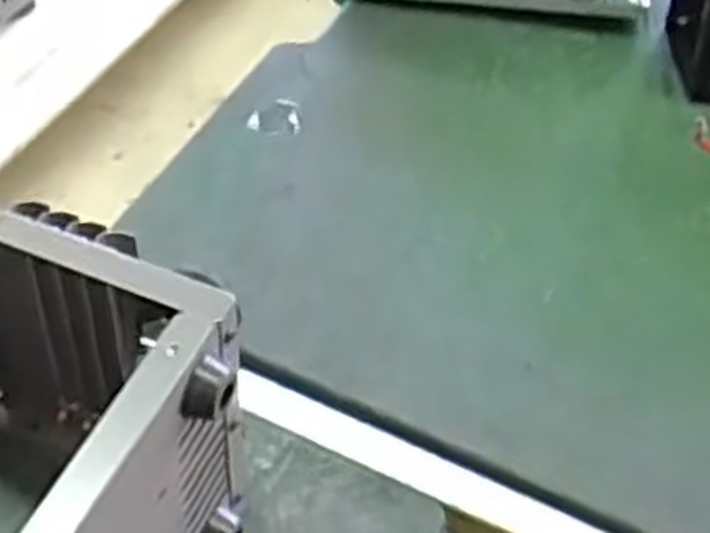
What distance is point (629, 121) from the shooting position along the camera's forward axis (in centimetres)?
69.7

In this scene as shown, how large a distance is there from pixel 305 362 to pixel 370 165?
154 mm

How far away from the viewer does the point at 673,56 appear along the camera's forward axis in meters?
0.746

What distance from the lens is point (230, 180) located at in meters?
0.648

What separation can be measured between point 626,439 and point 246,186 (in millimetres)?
262

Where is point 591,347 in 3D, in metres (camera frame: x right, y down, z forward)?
(0.127, 0.042, 0.586)

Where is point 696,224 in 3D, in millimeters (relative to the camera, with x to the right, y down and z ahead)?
(202, -27, 640)

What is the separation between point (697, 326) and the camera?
1.944 feet

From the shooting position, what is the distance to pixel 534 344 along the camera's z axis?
580 mm

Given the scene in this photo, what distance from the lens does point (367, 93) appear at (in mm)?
701

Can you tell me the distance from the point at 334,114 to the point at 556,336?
8.35 inches

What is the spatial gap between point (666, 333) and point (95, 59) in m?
0.443

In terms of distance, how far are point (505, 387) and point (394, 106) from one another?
0.218m

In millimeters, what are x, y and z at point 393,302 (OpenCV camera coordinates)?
(20, 19, 584)

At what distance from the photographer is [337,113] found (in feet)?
2.279

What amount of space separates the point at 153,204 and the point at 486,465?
0.813 ft

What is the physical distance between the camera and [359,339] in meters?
0.570

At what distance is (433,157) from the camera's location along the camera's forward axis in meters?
0.658
